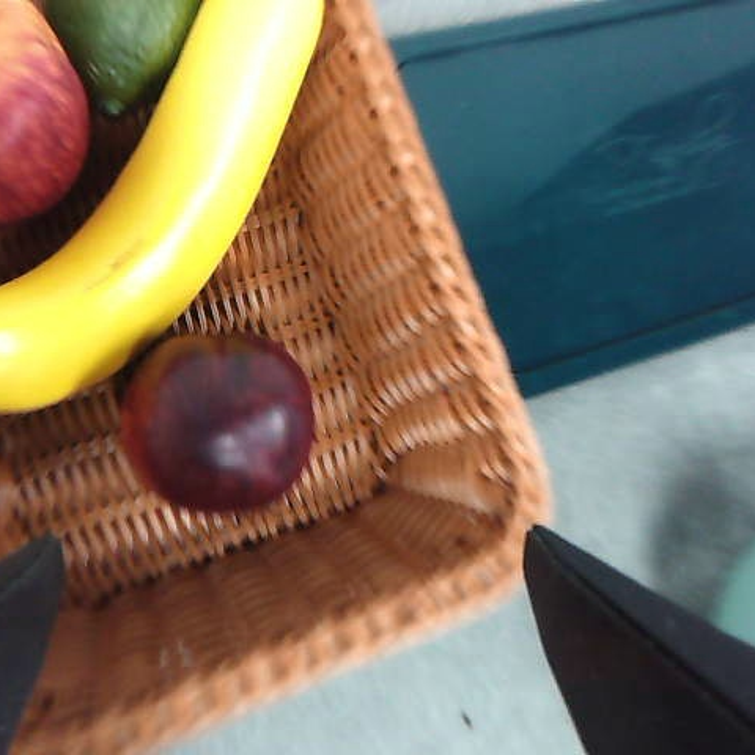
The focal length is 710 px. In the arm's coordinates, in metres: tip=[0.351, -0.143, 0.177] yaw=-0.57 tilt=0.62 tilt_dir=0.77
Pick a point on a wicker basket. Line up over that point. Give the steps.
Wicker basket: pixel (441, 331)
Spot straight below the gripper: (241, 554)
Gap right in the image: about 0.061 m
Gap up in the image: about 0.071 m
Image right, in the arm's axes = (cos(yaw), sin(yaw)) = (cos(-0.57), sin(-0.57)) = (0.842, -0.540)
Image up, in the arm's axes = (-sin(yaw), cos(yaw)) = (0.540, 0.842)
Move = gap right * image right + gap up * image up = 0.061 * (0.842, -0.540) + 0.071 * (0.540, 0.842) = (0.090, 0.027) m
Goal = tip + move = (0.351, -0.143) + (0.090, 0.027) = (0.441, -0.116) m
Distance to move = sqrt(0.090^2 + 0.027^2) = 0.094 m
Lined up before moving (within 0.02 m)? 0.094 >= 0.02, so no
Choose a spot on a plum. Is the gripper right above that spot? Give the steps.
Plum: pixel (217, 420)
Spot straight below the gripper: (241, 554)
Gap right in the image: about -0.012 m
Gap up in the image: about 0.037 m
Image right, in the arm's axes = (cos(yaw), sin(yaw)) = (cos(-0.57), sin(-0.57)) = (0.842, -0.540)
Image up, in the arm's axes = (-sin(yaw), cos(yaw)) = (0.540, 0.842)
Move = gap right * image right + gap up * image up = -0.012 * (0.842, -0.540) + 0.037 * (0.540, 0.842) = (0.010, 0.038) m
Goal = tip + move = (0.351, -0.143) + (0.010, 0.038) = (0.361, -0.105) m
Distance to move = sqrt(0.010^2 + 0.038^2) = 0.039 m
Lined up (within 0.02 m)? 0.039 >= 0.02, so no
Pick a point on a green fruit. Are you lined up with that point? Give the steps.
Green fruit: pixel (121, 40)
Spot straight below the gripper: (241, 554)
Gap right in the image: about -0.045 m
Gap up in the image: about 0.165 m
Image right, in the arm's axes = (cos(yaw), sin(yaw)) = (cos(-0.57), sin(-0.57)) = (0.842, -0.540)
Image up, in the arm's axes = (-sin(yaw), cos(yaw)) = (0.540, 0.842)
Move = gap right * image right + gap up * image up = -0.045 * (0.842, -0.540) + 0.165 * (0.540, 0.842) = (0.051, 0.163) m
Goal = tip + move = (0.351, -0.143) + (0.051, 0.163) = (0.402, 0.020) m
Distance to move = sqrt(0.051^2 + 0.163^2) = 0.171 m
Lined up (within 0.02 m)? 0.171 >= 0.02, so no
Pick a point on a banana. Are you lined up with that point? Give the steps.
Banana: pixel (121, 235)
Spot straight below the gripper: (241, 554)
Gap right in the image: about -0.043 m
Gap up in the image: about 0.100 m
Image right, in the arm's axes = (cos(yaw), sin(yaw)) = (cos(-0.57), sin(-0.57)) = (0.842, -0.540)
Image up, in the arm's axes = (-sin(yaw), cos(yaw)) = (0.540, 0.842)
Move = gap right * image right + gap up * image up = -0.043 * (0.842, -0.540) + 0.100 * (0.540, 0.842) = (0.018, 0.107) m
Goal = tip + move = (0.351, -0.143) + (0.018, 0.107) = (0.369, -0.036) m
Distance to move = sqrt(0.018^2 + 0.107^2) = 0.109 m
Lined up (within 0.02 m)? 0.109 >= 0.02, so no
